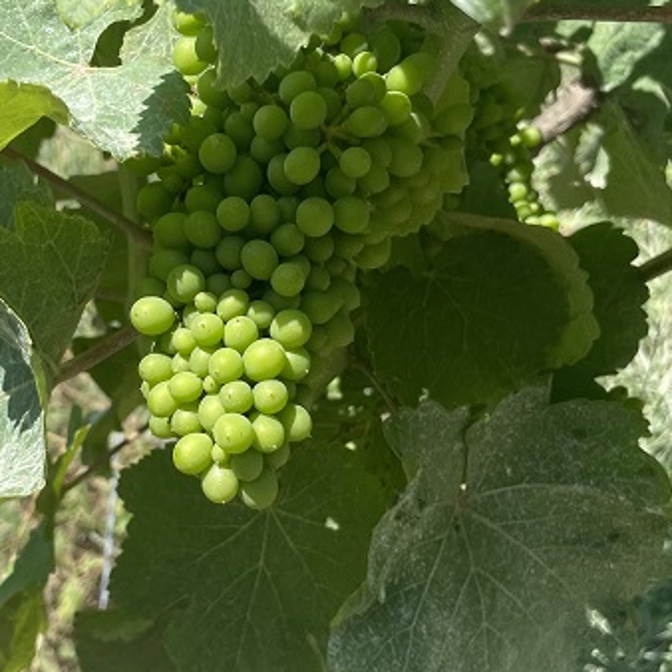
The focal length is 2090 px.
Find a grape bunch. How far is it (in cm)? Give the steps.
Position in the image: (277, 237)
Opposite edges: (185, 472), (360, 34)
Span in pixels = √((360 − 185)² + (472 − 34)²) = 472 px
Real span ≈ 11.8 cm
Distance = focal length × real span / span in pixels = 2090 × 11.8 / 472 = 52.2 cm
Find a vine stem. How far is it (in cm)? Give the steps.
Position in the image: (84, 197)
Opposite edges: (6, 148), (152, 243)
Span in pixels = √((152 − 6)² + (243 − 148)²) = 174 px
Real span ≈ 4.8 cm
Distance = focal length × real span / span in pixels = 2090 × 4.8 / 174 = 57.7 cm
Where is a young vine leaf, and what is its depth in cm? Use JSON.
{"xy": [496, 575], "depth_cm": 61.6}
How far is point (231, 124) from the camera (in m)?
0.524
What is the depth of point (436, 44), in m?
0.523
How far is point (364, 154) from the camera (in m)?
0.506
